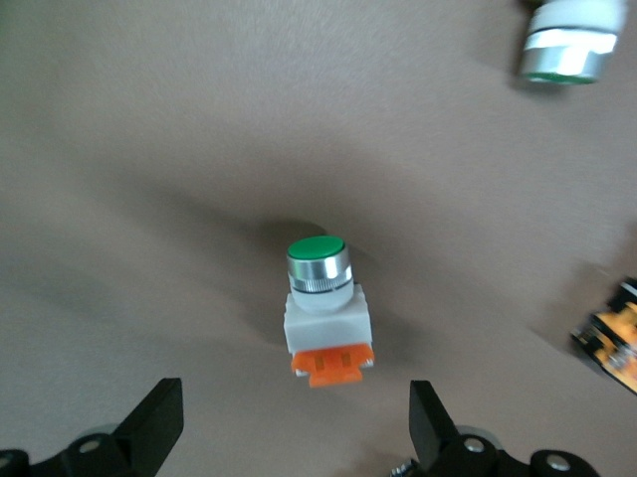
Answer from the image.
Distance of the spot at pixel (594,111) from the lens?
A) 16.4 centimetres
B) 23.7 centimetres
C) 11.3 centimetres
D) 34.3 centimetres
A)
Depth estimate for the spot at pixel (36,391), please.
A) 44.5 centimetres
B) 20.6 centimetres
B)
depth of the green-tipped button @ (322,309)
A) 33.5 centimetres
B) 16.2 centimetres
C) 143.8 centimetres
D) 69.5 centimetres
B)
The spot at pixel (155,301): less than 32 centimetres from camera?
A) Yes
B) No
A)
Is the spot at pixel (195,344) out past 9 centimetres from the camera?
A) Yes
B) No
A)
